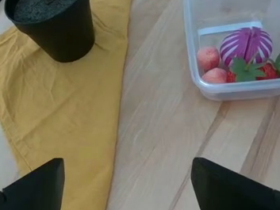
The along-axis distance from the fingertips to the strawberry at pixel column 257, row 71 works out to 18 centimetres.
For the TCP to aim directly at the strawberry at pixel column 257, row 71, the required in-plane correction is 15 centimetres right and 2 centimetres up.
